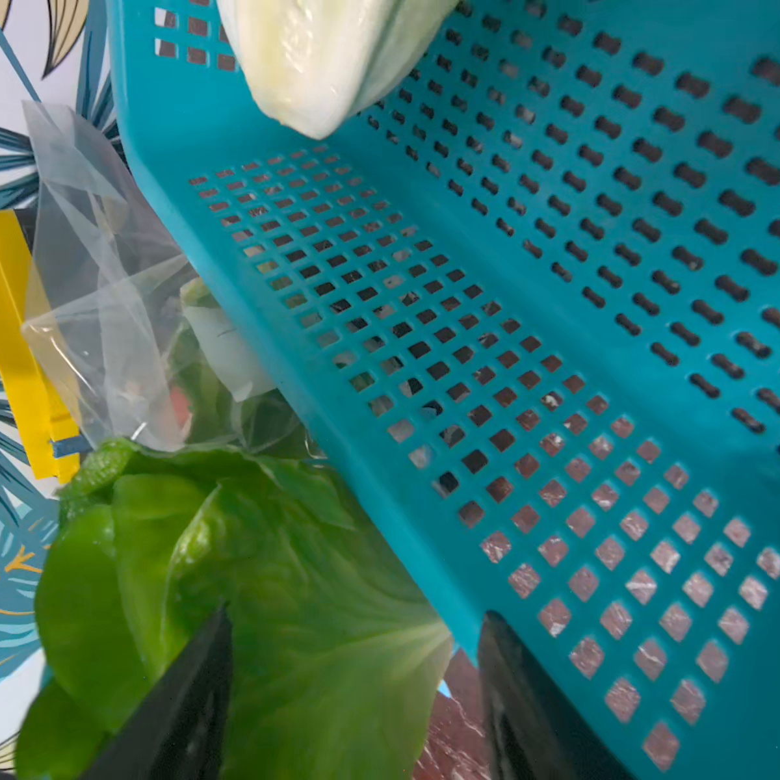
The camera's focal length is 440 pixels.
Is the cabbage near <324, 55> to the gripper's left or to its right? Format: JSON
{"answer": "left"}

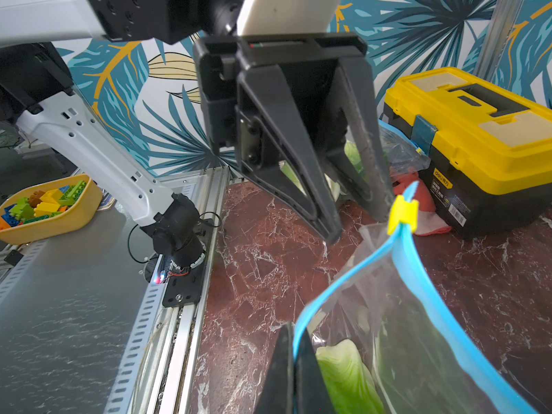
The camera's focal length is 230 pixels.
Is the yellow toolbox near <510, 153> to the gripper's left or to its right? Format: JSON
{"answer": "right"}

